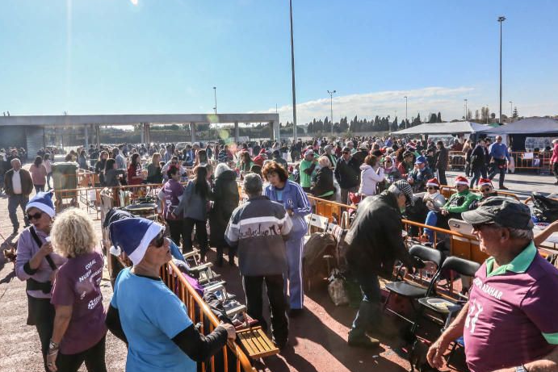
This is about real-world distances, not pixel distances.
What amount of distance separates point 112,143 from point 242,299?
228 feet

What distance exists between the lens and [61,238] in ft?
9.20

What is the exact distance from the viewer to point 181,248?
316 inches

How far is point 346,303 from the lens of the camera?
579 centimetres

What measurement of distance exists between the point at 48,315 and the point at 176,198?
4.07m

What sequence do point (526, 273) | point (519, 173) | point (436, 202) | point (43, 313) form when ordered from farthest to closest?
1. point (519, 173)
2. point (436, 202)
3. point (43, 313)
4. point (526, 273)

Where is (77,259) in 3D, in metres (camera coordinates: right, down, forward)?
(-1.48, 0.54, 2.83)

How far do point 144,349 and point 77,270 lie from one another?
1.02m

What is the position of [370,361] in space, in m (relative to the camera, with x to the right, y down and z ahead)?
(0.96, 1.87, 4.43)

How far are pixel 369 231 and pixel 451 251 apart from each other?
6.76ft

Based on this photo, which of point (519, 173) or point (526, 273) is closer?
point (526, 273)

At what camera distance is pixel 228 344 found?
245 cm

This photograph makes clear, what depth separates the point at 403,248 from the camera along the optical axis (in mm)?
4329

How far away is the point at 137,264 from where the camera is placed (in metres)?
2.10

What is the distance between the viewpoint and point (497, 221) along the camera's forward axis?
88.6 inches

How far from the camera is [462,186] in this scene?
21.9ft

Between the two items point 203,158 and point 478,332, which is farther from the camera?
point 203,158

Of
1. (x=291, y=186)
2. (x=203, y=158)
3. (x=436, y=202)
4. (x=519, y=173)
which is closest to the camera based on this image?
(x=291, y=186)

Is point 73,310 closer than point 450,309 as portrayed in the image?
Yes

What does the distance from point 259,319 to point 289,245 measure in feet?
4.05

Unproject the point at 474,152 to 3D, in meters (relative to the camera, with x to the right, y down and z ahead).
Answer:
(7.09, -1.23, 15.19)

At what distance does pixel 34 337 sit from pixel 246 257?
118 inches

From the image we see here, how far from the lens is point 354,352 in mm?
4590
